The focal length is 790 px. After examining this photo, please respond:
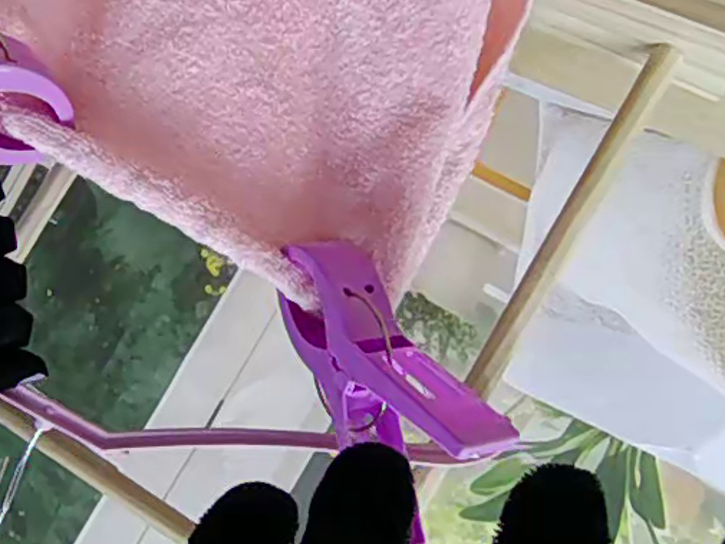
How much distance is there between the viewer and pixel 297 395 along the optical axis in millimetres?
669

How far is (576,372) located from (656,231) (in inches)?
4.77

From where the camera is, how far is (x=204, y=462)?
0.663 m

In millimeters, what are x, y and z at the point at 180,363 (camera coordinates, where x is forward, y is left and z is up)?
(681, 162, -82)

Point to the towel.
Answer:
(263,16)

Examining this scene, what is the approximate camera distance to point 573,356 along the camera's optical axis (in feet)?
2.122

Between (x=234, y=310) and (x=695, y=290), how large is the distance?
1.161 feet

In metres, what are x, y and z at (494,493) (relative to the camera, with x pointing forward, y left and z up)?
(0.653, -0.101, -0.178)

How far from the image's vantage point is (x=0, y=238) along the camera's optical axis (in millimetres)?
380

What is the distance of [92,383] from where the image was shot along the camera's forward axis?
2.249 feet

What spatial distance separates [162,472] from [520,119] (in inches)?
16.86

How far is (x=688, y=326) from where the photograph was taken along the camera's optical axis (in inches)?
25.24

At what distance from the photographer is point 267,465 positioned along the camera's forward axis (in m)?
0.656

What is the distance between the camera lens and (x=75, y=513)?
0.650 metres

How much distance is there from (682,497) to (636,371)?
9.7 cm
